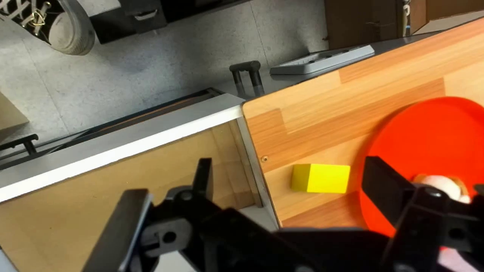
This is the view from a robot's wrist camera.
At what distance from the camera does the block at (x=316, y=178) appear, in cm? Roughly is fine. 28cm
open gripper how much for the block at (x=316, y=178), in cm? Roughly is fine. 3cm
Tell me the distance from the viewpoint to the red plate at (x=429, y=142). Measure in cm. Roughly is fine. 32cm
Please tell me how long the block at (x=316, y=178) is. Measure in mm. 57mm
